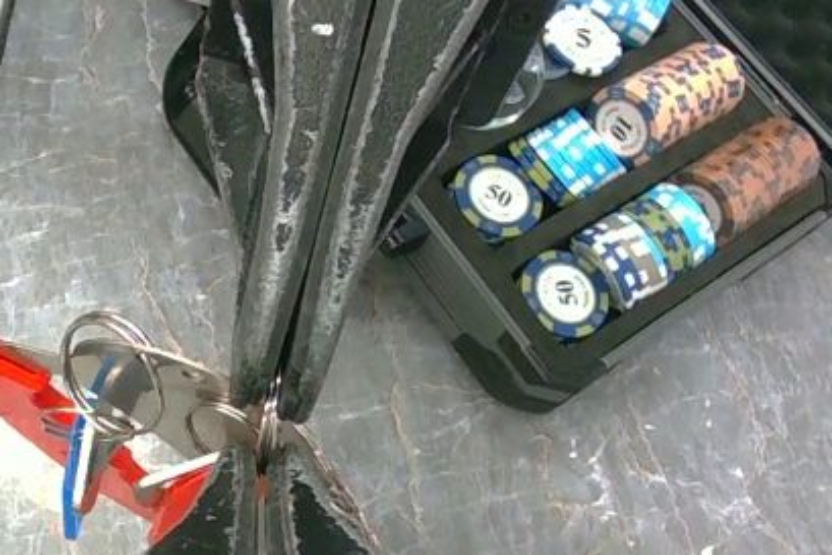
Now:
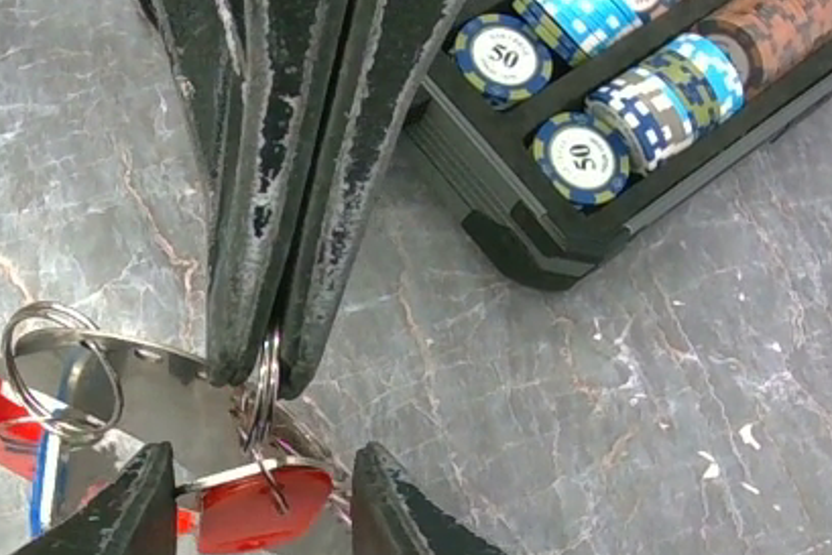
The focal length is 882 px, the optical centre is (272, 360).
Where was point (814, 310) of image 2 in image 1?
[775, 439]
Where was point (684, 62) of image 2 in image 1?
[662, 211]
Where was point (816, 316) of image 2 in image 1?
[777, 445]
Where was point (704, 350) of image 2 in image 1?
[672, 473]
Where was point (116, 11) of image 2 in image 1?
[143, 122]
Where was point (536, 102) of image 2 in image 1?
[525, 240]
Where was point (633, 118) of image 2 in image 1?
[613, 262]
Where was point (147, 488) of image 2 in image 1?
on the gripper
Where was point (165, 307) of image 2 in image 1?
hidden
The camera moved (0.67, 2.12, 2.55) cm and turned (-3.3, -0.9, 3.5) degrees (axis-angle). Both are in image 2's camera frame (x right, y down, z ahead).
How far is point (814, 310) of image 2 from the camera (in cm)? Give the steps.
In image 1: (775, 439)
Lens distortion: small
Corrected for the turn = (775, 439) rotated by (3.3, 0.9, -3.5) degrees = (795, 357)
Disparity in y = 357 - 310 = 47 px
Pixels from centre = 357 - 360 = -3 px
Depth = (focal length × move down - pixels from centre × move ahead) / disparity = (882 × 2.12 - (-3) × 2.55) / 47 = (1869.84 - (-7.65)) / 47 = 1877.49 / 47 = 39.9 cm
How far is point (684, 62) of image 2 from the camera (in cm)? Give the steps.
In image 1: (662, 211)
Lens distortion: small
Corrected for the turn = (662, 211) rotated by (3.3, 0.9, -3.5) degrees = (672, 132)
Disparity in y = 132 - 62 = 70 px
Pixels from centre = 132 - 360 = -228 px
Depth = (focal length × move down - pixels from centre × move ahead) / disparity = (882 × 2.12 - (-228) × 2.55) / 70 = (1869.84 - (-581.4)) / 70 = 2451.24 / 70 = 35.0 cm
